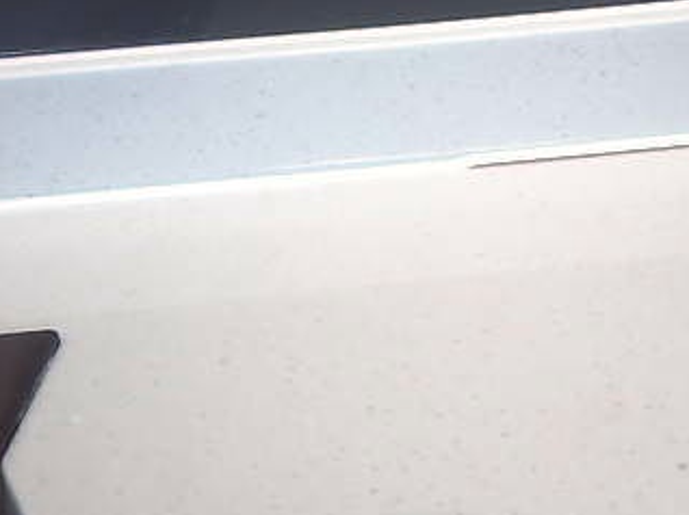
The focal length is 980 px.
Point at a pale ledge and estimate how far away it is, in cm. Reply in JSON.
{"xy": [466, 89], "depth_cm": 39.3}
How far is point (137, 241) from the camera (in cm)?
36.6
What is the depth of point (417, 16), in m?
0.399
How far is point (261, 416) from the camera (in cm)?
26.8
